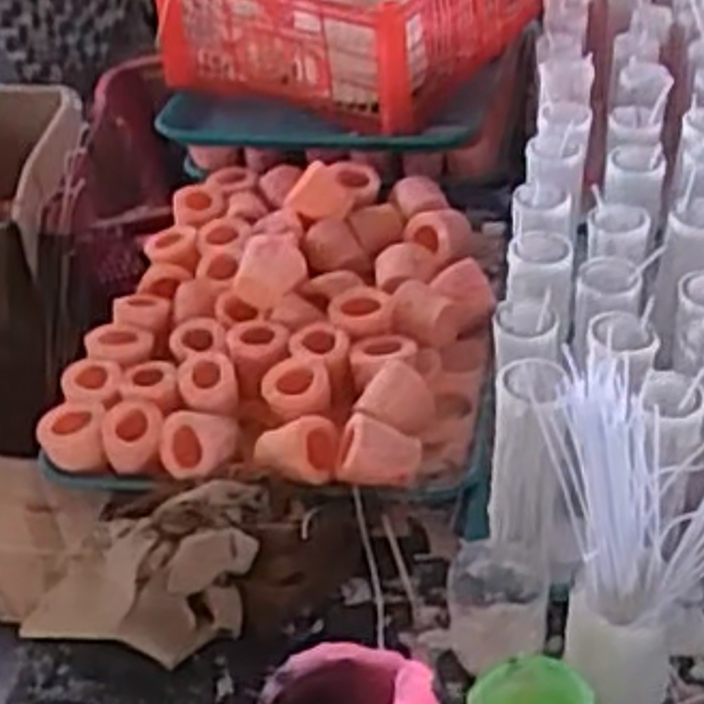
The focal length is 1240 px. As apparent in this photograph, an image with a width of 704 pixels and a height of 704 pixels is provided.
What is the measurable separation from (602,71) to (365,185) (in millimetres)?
291

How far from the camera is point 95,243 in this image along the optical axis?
1693 millimetres

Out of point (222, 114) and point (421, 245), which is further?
point (222, 114)

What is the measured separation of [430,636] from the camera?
813 mm

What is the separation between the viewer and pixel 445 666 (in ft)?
2.613

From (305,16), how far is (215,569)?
622 millimetres

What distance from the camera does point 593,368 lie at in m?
0.678

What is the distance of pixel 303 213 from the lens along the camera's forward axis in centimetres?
112.7

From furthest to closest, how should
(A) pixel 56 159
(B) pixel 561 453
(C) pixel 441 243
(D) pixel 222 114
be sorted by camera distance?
1. (A) pixel 56 159
2. (D) pixel 222 114
3. (C) pixel 441 243
4. (B) pixel 561 453

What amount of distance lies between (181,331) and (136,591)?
24.7cm

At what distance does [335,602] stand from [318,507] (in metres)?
0.076

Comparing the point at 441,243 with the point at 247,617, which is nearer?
the point at 247,617

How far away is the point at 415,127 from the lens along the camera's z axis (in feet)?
4.168

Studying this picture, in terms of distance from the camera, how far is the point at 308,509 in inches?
34.39

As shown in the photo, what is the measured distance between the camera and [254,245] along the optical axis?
1028mm

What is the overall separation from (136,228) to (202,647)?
0.940 meters

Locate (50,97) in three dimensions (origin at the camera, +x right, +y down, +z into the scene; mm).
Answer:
(-435, -368, 1802)

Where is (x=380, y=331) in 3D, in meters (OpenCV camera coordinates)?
(0.023, -0.016, 0.988)

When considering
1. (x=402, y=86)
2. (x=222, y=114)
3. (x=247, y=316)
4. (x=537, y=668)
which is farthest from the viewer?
(x=222, y=114)

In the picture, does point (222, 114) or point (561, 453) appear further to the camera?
point (222, 114)

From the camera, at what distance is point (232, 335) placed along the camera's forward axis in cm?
98.9

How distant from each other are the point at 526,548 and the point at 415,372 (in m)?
0.207

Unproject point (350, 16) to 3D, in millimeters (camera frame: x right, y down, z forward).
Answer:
(-1, -320, 1174)
